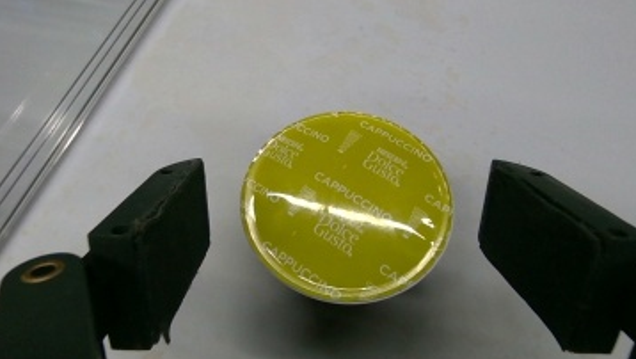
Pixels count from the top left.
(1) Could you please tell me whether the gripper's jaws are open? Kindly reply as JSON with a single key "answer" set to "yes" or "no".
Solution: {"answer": "yes"}
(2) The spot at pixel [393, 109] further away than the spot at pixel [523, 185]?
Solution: yes
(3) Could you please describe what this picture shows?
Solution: The picture shows a coffee capsule with a shiny yellow-green lid resting on a pale surface between the two dark fingers of a gripper.
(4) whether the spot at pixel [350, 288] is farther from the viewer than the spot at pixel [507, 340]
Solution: no
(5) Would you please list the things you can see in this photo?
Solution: I can see a yellow-green coffee capsule, two dark gripper fingers, a whitish surface and the edge of a clear, transparent item at the upper left.
